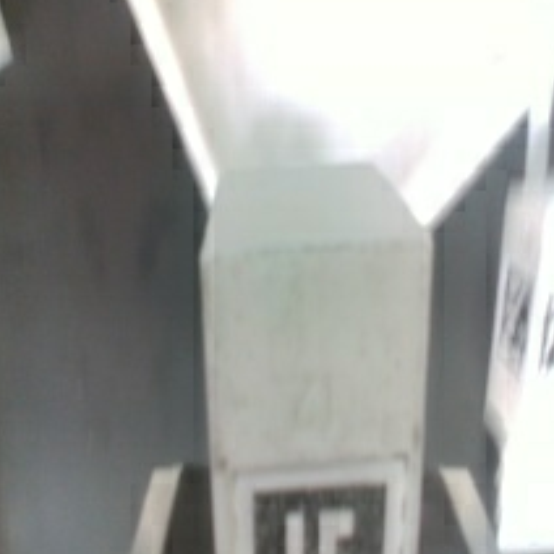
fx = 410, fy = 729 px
the surface at (534, 27) z distance from camera - 19 cm
true distance the surface at (139, 322) to the surface at (134, 50) - 7 cm
distance camera to the surface at (134, 50) - 18 cm
